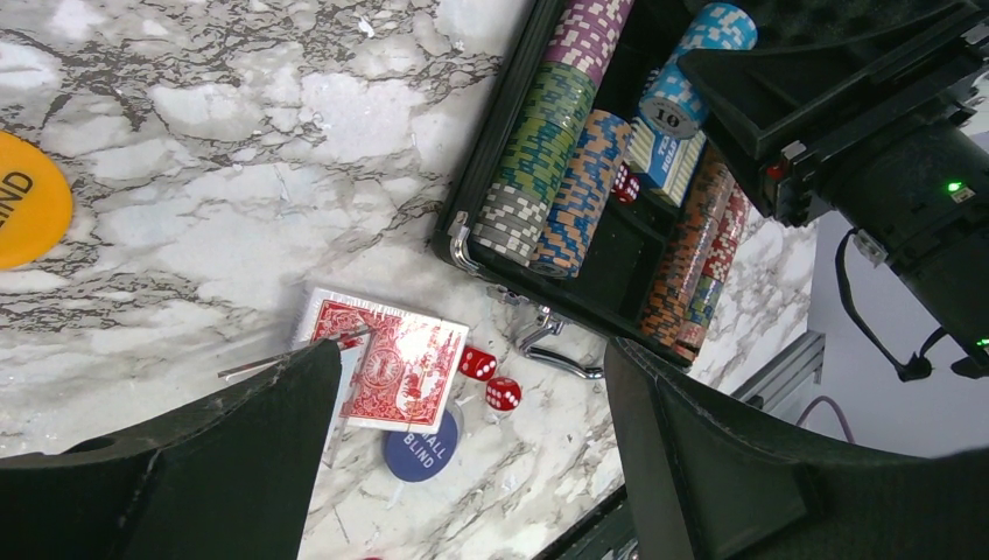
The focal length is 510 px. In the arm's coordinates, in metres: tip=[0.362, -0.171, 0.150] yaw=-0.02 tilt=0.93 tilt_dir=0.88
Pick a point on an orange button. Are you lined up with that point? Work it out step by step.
Orange button: pixel (35, 197)
Where the gripper would land if lowered straight down: (320, 288)
Gap right in the picture ≈ -0.096 m
Gap up in the picture ≈ 0.043 m
Picture right, in the arm's axes = (cos(yaw), sin(yaw)) = (cos(-0.02), sin(-0.02)) = (1.000, -0.020)
Picture up, in the arm's axes = (-sin(yaw), cos(yaw)) = (0.020, 1.000)
Move = gap right * picture right + gap up * picture up = -0.096 * (1.000, -0.020) + 0.043 * (0.020, 1.000) = (-0.095, 0.045) m
Target = tip + move = (0.362, -0.171) + (-0.095, 0.045) = (0.267, -0.126) m
Distance to move = sqrt((-0.095)^2 + 0.045^2) = 0.105 m
Lined up (within 0.02 m)? 0.105 >= 0.02, so no
